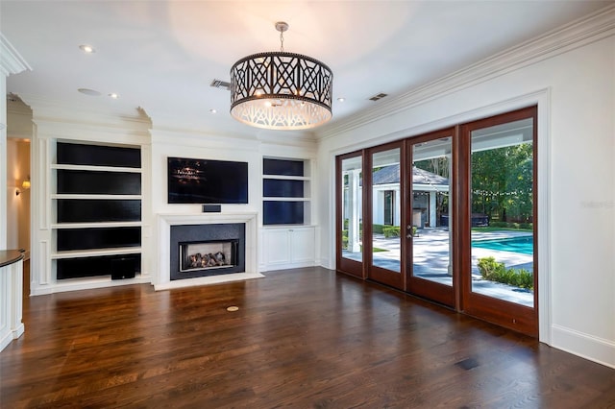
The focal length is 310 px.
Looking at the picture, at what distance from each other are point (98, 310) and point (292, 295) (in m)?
2.58

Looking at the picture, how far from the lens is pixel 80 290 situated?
5.06 meters

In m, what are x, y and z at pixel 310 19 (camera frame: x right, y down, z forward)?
(0.03, -1.60, 2.71)

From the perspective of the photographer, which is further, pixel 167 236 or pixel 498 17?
pixel 167 236

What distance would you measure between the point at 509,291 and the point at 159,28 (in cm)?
448

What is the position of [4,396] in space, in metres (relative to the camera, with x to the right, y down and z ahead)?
(-2.16, 1.37, 2.23)

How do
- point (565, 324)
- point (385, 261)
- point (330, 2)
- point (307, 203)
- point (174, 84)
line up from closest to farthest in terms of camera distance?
point (330, 2), point (565, 324), point (174, 84), point (385, 261), point (307, 203)

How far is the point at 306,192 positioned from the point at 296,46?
14.0 feet

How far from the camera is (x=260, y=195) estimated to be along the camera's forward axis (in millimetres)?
6465

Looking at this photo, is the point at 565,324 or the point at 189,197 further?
the point at 189,197

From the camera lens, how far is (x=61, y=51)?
128 inches

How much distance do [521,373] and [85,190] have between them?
258 inches

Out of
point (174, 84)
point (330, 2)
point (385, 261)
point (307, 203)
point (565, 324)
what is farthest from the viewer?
point (307, 203)

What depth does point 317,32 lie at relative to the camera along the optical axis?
2.90 meters

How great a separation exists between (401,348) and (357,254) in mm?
3033

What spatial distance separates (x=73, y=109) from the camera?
5020 millimetres

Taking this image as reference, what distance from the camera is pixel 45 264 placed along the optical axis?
4.89 meters

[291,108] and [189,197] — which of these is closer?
[291,108]

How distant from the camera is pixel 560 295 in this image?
299 cm

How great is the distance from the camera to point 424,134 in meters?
4.52

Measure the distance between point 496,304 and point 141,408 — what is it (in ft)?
11.9

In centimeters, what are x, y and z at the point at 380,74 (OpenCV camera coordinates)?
(89, -159, 383)

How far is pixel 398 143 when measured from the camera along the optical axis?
4988 millimetres
